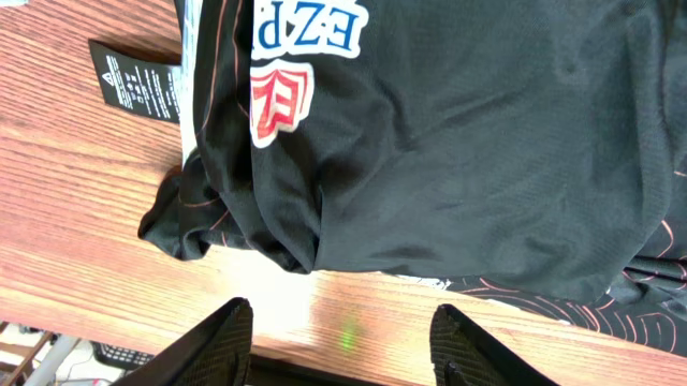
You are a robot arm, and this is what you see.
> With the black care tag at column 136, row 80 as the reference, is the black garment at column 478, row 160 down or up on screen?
down
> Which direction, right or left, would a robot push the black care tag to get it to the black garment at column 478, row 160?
right
